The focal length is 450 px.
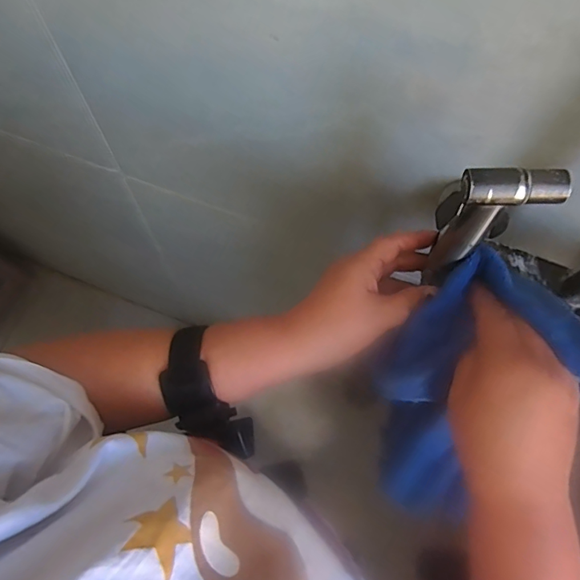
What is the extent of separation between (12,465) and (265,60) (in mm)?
315

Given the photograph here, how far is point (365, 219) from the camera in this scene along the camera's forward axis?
494 millimetres

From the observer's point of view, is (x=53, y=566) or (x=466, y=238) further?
(x=466, y=238)

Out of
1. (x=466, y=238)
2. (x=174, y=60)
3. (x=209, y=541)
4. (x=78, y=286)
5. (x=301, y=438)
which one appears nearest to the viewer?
(x=209, y=541)

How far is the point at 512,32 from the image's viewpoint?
259 millimetres

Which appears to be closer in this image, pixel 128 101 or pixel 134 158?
pixel 128 101

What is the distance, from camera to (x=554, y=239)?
40.1 centimetres

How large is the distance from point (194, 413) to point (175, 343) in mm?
57

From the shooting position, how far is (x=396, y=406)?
545 mm

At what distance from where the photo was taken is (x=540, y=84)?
284mm

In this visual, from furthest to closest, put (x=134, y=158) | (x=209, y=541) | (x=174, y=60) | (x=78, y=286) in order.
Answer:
(x=78, y=286), (x=134, y=158), (x=174, y=60), (x=209, y=541)

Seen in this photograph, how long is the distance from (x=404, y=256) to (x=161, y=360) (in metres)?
0.20

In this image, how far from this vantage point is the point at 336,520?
3.180ft

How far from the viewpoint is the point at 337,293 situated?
1.066 ft

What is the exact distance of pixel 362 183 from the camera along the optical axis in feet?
1.45

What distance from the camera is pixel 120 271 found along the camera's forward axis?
1273 millimetres

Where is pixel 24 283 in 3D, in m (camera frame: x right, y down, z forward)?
(-0.708, -0.018, 1.192)

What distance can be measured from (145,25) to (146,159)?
0.19 metres

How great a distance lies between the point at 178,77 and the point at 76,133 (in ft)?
0.72

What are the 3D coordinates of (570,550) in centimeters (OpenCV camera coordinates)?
(15.4, 14.3, 26.1)

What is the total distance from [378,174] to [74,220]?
0.99 m

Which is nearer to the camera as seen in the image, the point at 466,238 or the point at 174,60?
the point at 466,238

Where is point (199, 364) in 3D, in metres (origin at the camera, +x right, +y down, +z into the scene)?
(-0.064, 0.052, 0.322)
